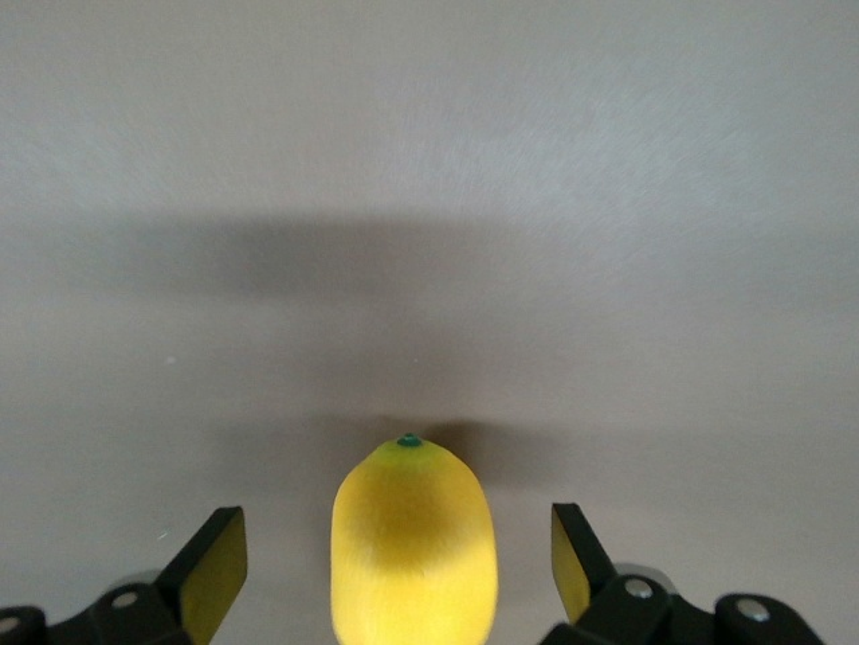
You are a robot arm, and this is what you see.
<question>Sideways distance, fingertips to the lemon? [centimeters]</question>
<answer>right: 0.5 centimetres</answer>
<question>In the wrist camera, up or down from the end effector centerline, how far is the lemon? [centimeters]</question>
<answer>down: 0.2 centimetres</answer>
